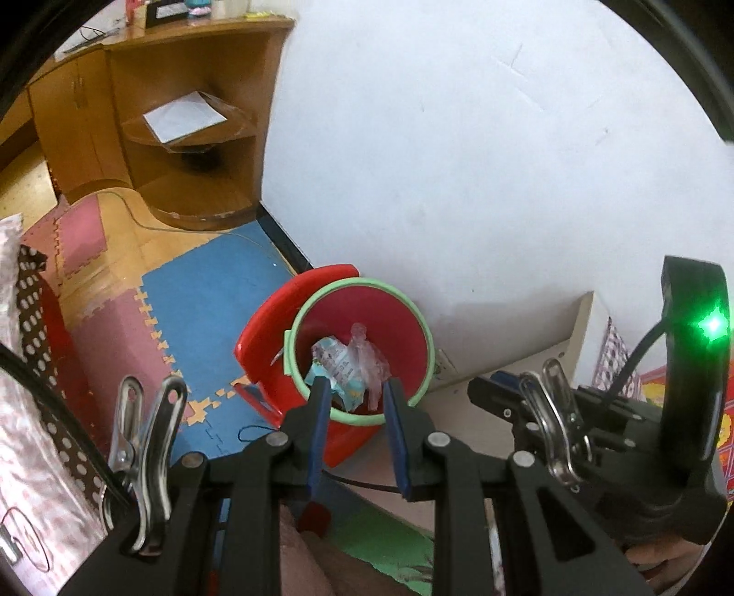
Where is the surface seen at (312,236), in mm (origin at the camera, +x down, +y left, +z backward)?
(-230, 132, -828)

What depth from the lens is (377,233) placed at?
0.62 meters

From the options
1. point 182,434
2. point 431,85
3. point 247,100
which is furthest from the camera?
point 182,434

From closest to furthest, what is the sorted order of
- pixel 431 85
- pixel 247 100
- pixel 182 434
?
1. pixel 431 85
2. pixel 247 100
3. pixel 182 434

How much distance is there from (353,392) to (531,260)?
16.58 inches

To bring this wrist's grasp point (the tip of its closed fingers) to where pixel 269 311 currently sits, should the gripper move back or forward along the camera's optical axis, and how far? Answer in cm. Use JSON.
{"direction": "forward", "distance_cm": 30.8}

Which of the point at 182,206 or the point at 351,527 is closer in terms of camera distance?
the point at 351,527

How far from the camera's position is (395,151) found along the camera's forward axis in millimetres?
454

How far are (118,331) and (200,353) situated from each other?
346 mm

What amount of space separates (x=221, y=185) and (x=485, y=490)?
1.19 meters

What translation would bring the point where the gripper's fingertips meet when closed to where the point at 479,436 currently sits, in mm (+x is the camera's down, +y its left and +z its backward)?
(142, -177, -218)

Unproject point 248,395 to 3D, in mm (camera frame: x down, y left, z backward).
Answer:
(238, 309, -748)

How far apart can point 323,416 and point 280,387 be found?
21.30 inches

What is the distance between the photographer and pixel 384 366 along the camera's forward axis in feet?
2.08

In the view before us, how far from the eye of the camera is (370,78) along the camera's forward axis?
0.38 metres

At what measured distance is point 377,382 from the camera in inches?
23.31

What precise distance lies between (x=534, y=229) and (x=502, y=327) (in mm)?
206

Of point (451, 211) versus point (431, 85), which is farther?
point (451, 211)

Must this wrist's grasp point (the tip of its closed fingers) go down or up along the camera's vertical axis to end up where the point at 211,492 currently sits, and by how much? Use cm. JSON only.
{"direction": "down", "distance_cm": 1.7}

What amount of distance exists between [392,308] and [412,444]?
45.7 cm

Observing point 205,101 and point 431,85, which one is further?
point 205,101

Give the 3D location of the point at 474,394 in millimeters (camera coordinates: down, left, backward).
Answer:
(51, -73, -158)

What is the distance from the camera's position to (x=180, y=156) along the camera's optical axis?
86.3 cm

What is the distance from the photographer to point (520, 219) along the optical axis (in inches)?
14.00

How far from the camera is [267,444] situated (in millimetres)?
76

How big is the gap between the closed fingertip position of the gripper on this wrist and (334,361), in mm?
457

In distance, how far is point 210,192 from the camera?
3.034 feet
